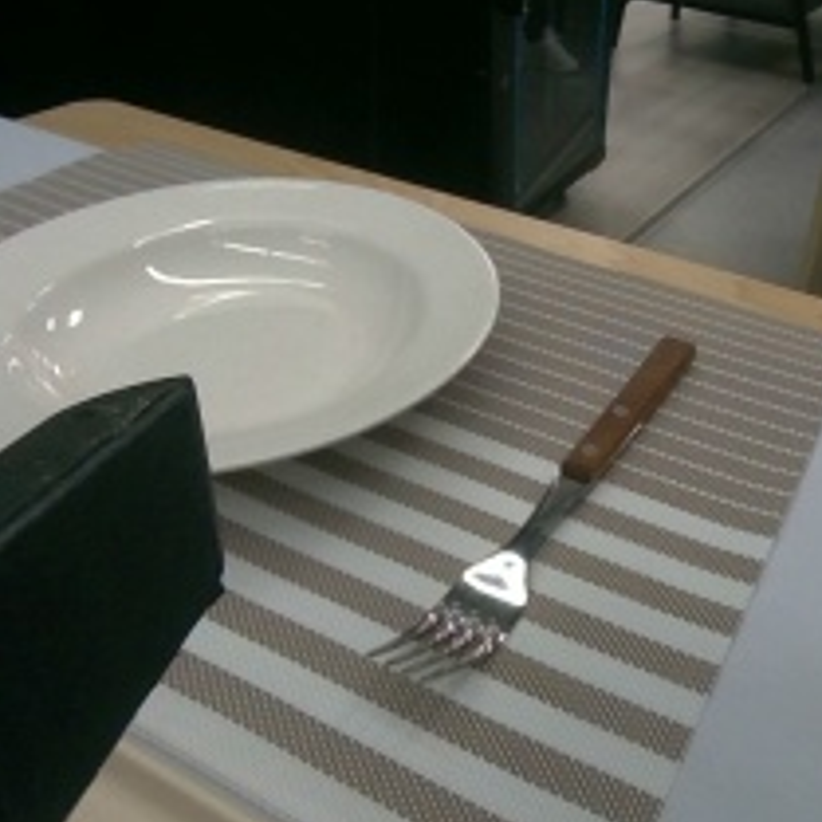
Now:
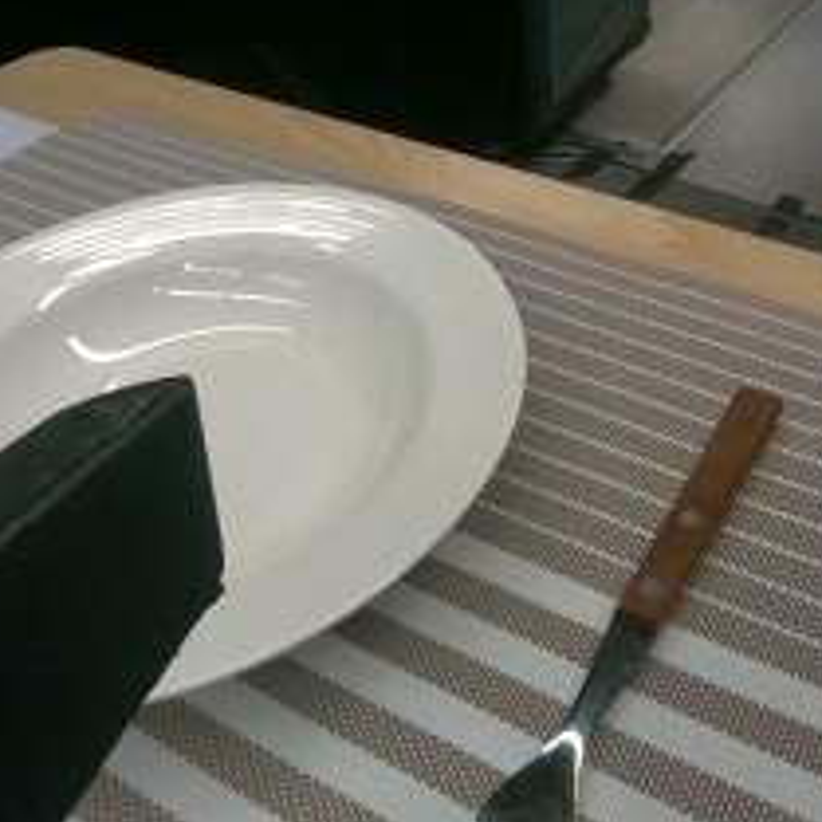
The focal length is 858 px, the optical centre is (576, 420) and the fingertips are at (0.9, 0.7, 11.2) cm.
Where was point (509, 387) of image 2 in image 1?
[485, 307]
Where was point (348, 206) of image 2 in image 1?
[356, 196]
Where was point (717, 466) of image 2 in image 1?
[642, 382]
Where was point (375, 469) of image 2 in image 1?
[376, 368]
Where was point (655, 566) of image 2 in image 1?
[594, 437]
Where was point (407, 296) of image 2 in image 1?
[406, 257]
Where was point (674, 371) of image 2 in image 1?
[613, 331]
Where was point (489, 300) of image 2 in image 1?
[472, 259]
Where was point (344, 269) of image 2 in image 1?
[357, 238]
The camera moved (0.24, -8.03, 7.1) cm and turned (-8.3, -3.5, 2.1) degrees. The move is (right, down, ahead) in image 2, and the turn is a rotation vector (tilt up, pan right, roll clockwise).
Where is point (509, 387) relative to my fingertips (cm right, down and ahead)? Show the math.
Match in image 1: (485, 307)
Lens distortion: small
Corrected for the turn = (485, 307) rotated by (8.3, 3.5, -2.1) degrees = (529, 181)
Shift in y = 181 - 387 = -206 px
Pixels from centre = 181 - 420 = -239 px
Depth = (focal length · move down - pixels from centre · move ahead) / shift = (858 · (-8.03) - (-239) · 7.1) / (-206) = (-6889.74 - (-1696.9)) / (-206) = -5192.84 / (-206) = 25.2 cm
Right of the camera = (x - centre x) · depth / focal length = (509 - 576) · 25.2 / 858 = -2.0 cm
Down from the camera = (y - centre y) · depth / focal length = (387 - 420) · 25.2 / 858 = -1.0 cm
From the fingertips = (right, down, depth) - fingertips = (-2.0, -1.0, 25.2) - (0.9, 0.7, 11.2) = (-2.9, -1.7, 14.0) cm
Would the fingertips close on that exact spot? no
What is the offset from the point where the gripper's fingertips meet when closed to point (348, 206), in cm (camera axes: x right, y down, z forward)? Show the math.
Match in image 1: (356, 196)
Lens distortion: small
Corrected for the turn = (356, 196) rotated by (8.3, 3.5, -2.1) degrees = (391, 69)
Shift in y = 69 - 206 = -137 px
Pixels from centre = 69 - 420 = -351 px
Depth = (focal length · move down - pixels from centre · move ahead) / shift = (858 · (-8.03) - (-351) · 7.1) / (-137) = (-6889.74 - (-2492.1)) / (-137) = -4397.64 / (-137) = 32.1 cm
Right of the camera = (x - centre x) · depth / focal length = (348 - 576) · 32.1 / 858 = -8.5 cm
Down from the camera = (y - centre y) · depth / focal length = (206 - 420) · 32.1 / 858 = -8.0 cm
From the fingertips = (right, down, depth) - fingertips = (-8.5, -8.0, 32.1) - (0.9, 0.7, 11.2) = (-9.4, -8.7, 20.9) cm
Would the fingertips close on that exact spot? no
